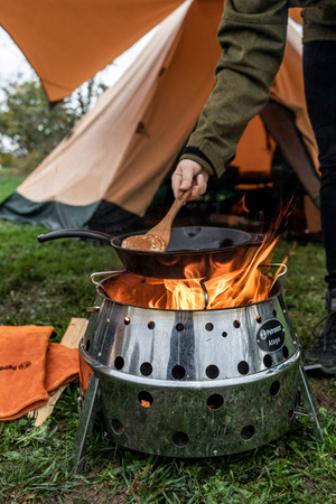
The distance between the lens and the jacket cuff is 1.40m.
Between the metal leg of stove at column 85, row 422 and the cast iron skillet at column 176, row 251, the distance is 0.38m.
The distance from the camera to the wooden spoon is 1.49m.
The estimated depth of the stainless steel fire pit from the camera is 1.29m.
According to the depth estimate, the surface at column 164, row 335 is 1.30m from the camera.
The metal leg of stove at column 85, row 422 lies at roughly 1.36m from the camera.
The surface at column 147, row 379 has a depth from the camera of 1.30m.
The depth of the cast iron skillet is 1.39m.
